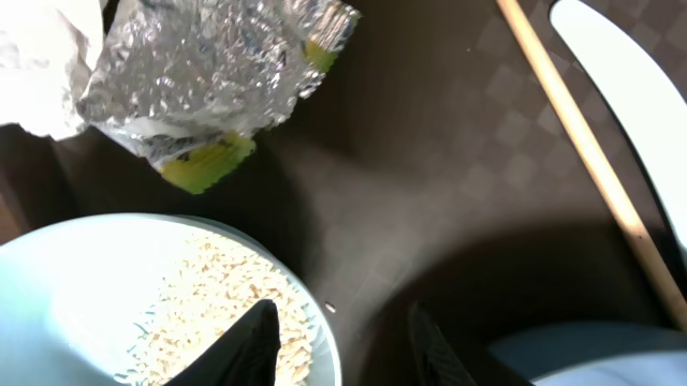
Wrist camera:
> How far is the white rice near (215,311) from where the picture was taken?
13.2 centimeters
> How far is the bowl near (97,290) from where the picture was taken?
12.7 centimeters
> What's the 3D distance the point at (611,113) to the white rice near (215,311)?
17.1 centimeters
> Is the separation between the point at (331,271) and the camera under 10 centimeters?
no
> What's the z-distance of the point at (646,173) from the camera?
14.0 centimeters
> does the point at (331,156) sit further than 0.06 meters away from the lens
yes
